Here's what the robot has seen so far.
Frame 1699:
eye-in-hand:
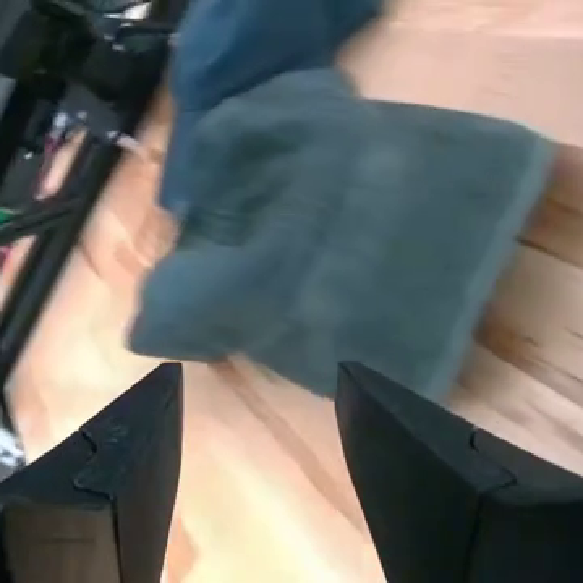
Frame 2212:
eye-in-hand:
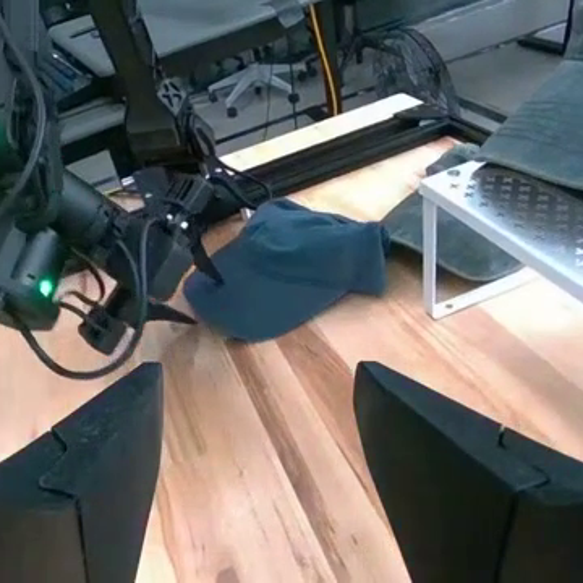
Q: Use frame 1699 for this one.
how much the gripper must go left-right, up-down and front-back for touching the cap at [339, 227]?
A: right by 0.044 m, then up by 0.000 m, then forward by 0.133 m
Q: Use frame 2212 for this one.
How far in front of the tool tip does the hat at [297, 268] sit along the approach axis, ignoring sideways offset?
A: 0.379 m
